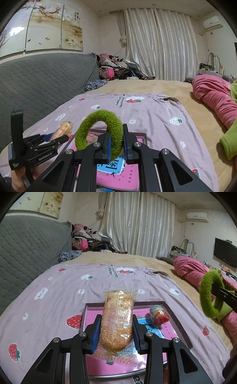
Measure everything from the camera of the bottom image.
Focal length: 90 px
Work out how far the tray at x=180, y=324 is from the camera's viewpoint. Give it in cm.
24.5 cm

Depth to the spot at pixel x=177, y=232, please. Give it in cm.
208.8 cm

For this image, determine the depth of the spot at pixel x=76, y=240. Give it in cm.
130.2 cm

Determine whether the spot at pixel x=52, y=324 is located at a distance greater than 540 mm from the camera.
Nope

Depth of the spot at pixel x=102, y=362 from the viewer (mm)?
167 mm

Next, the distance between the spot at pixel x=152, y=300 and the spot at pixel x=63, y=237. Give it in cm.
129.6 cm

